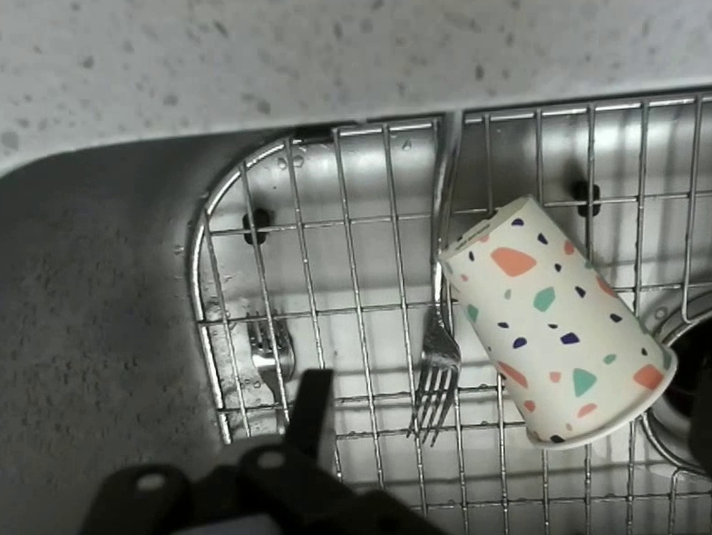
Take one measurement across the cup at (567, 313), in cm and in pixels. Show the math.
Actual size ≈ 6.7 cm
Opposite edges: (493, 365), (608, 285)
Size in the image = √((608 − 493)² + (365 − 285)²) = 140 px
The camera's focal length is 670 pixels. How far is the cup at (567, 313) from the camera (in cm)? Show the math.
Depth = focal length × actual size ÷ size in the image = 670 × 6.7 ÷ 140 = 32.1 cm
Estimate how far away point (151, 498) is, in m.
0.102
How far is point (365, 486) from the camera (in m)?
0.466
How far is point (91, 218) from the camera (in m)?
0.300
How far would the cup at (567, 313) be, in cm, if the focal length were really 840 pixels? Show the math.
Depth = focal length × actual size ÷ size in the image = 840 × 6.7 ÷ 140 = 40.2 cm
